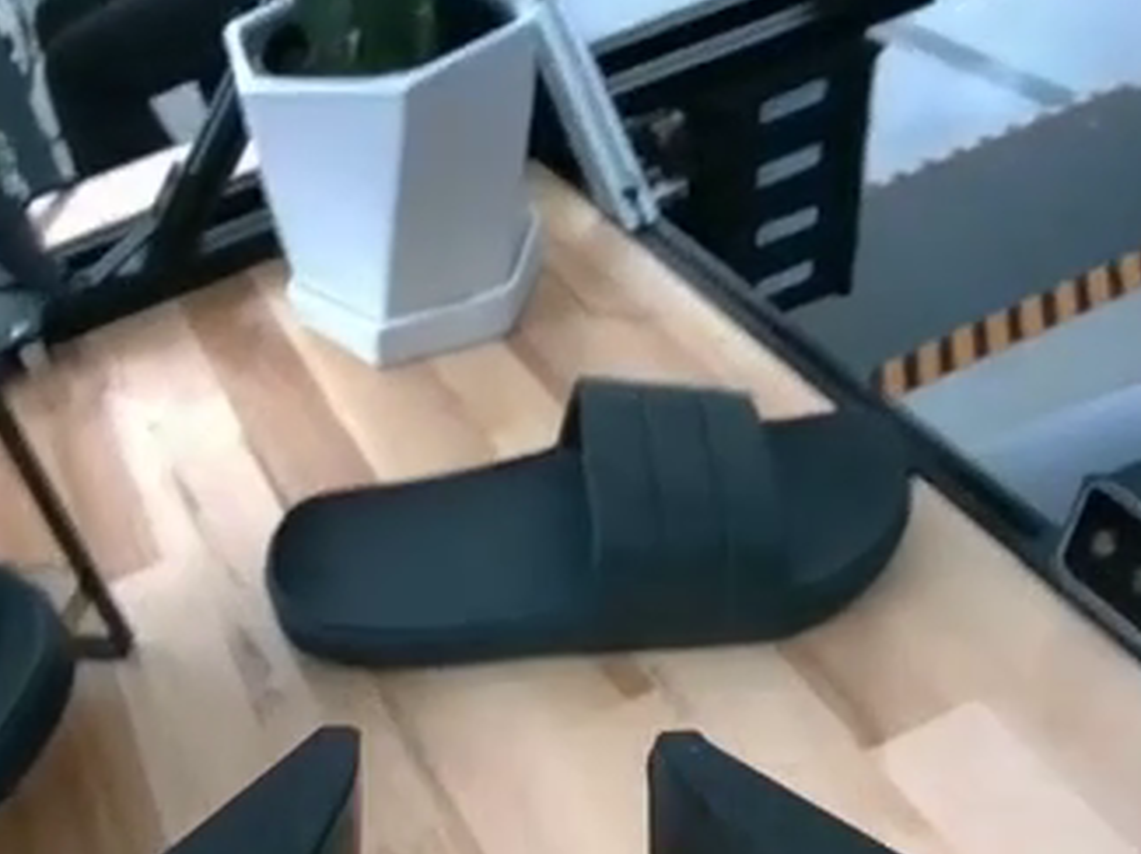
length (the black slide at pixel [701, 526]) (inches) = 9.4
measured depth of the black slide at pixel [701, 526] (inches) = 15.3
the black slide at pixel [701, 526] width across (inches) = 3.9
